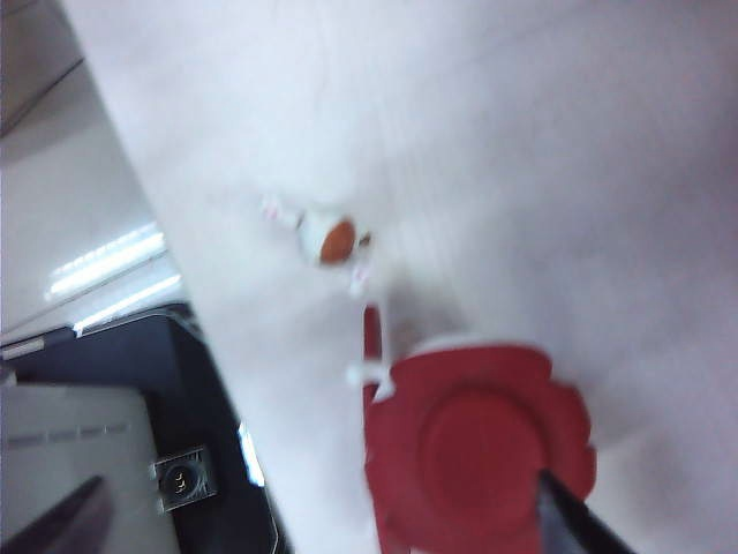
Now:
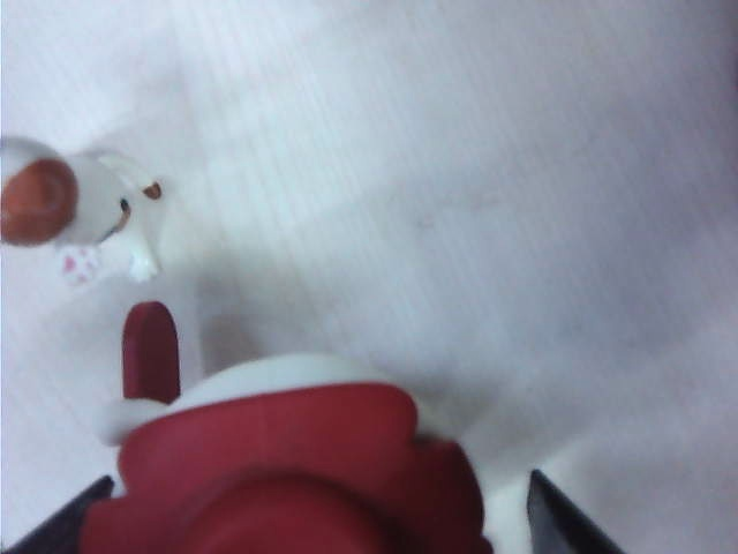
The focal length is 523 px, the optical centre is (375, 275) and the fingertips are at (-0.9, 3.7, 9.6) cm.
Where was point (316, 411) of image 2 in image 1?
[497, 356]
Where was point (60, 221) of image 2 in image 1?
[347, 253]
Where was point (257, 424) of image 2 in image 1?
[464, 361]
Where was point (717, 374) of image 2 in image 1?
out of view
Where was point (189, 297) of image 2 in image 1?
[384, 307]
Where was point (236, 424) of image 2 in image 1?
[455, 359]
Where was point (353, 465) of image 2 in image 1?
[516, 386]
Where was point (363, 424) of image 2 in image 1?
[521, 365]
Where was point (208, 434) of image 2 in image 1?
[440, 364]
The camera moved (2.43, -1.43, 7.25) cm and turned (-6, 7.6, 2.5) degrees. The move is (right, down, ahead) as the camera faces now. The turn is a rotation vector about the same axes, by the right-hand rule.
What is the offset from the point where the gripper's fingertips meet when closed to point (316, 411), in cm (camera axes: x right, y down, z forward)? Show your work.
Match in image 1: (497, 356)
Lens distortion: small
Corrected for the turn = (497, 356) rotated by (6, -7.6, -2.5) degrees = (427, 296)
Disparity in y = 296 − 411 = -115 px
Pixels from centre = 296 − 275 = 21 px
Depth = (focal length × move down − pixels from centre × move ahead) / disparity = (523 × (-1.43) − 21 × 7.25) / (-115) = (-747.89 − 152.25) / (-115) = -900.14 / (-115) = 7.8 cm
Right of the camera = (x − centre x) × depth / focal length = (316 − 375) × 7.8 / 523 = -0.9 cm
Down from the camera = (y − centre y) × depth / focal length = (411 − 275) × 7.8 / 523 = 2.0 cm
From the fingertips = (right, down, depth) − fingertips = (-0.9, 2.0, 7.8) − (-0.9, 3.7, 9.6) = (0.0, -1.7, -1.8) cm
Between the fingers? no
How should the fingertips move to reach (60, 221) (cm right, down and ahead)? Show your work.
Match in image 1: (347, 253)
Lens distortion: small
Corrected for the turn = (347, 253) rotated by (6, -7.6, -2.5) degrees = (274, 200)
Disparity in x = 274 − 60 = 214 px
Pixels from centre = 274 − 375 = -101 px
Depth = (focal length × move right − pixels from centre × move ahead) / disparity = (523 × 2.43 − (-101) × 7.25) / 214 = (1270.89 − (-732.25)) / 214 = 2003.14 / 214 = 9.4 cm
Right of the camera = (x − centre x) × depth / focal length = (60 − 375) × 9.4 / 523 = -5.7 cm
Down from the camera = (y − centre y) × depth / focal length = (221 − 275) × 9.4 / 523 = -1.0 cm
From the fingertips = (right, down, depth) − fingertips = (-5.7, -1.0, 9.4) − (-0.9, 3.7, 9.6) = (-4.8, -4.7, -0.2) cm
Between the fingers? no
